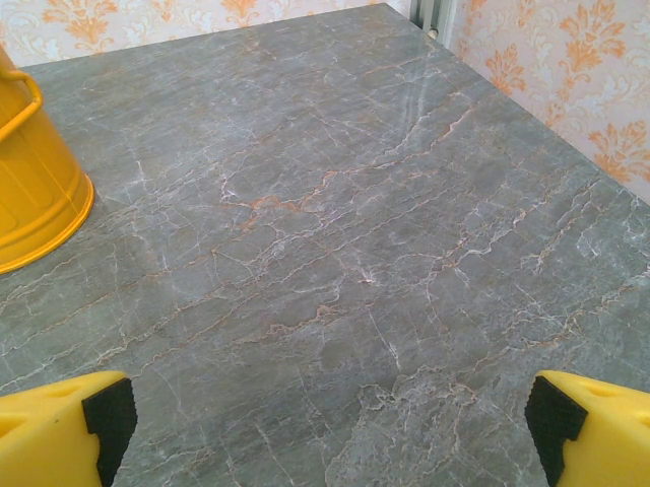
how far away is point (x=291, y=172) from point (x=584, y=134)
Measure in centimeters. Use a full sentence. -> The direct distance between point (x=584, y=134) and point (x=291, y=172) works out to 25.3 cm.
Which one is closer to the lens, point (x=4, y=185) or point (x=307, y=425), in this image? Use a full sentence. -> Of the two, point (x=4, y=185) and point (x=307, y=425), the one nearest the camera is point (x=307, y=425).
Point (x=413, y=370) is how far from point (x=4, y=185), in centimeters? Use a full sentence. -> Measured point to point, point (x=4, y=185) and point (x=413, y=370) are 20.5 cm apart.
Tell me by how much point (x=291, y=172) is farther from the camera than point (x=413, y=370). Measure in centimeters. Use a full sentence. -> The distance from the camera to point (x=291, y=172) exceeds that to point (x=413, y=370) by 8.6 cm.
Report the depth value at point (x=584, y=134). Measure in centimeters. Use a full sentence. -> The distance from the camera to point (x=584, y=134) is 32.9 cm.
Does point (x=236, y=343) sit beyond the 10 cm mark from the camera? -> Yep
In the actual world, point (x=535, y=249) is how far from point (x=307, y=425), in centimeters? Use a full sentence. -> Going straight from point (x=535, y=249) to point (x=307, y=425) covers 14.6 cm.
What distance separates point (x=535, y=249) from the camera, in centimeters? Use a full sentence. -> Measured from the camera, point (x=535, y=249) is 20.8 cm away.
